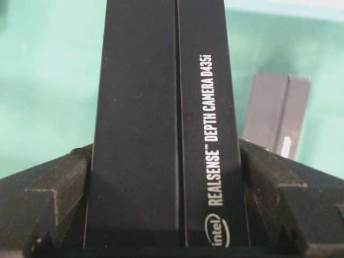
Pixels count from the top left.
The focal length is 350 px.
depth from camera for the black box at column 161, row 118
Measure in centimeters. 13 centimetres.
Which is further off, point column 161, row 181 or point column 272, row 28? Point column 272, row 28.
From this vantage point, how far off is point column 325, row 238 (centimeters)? 8 centimetres.
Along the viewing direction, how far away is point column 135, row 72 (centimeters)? 14 centimetres.
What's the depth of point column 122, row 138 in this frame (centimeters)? 13 centimetres.
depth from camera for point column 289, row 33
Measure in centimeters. 41 centimetres.
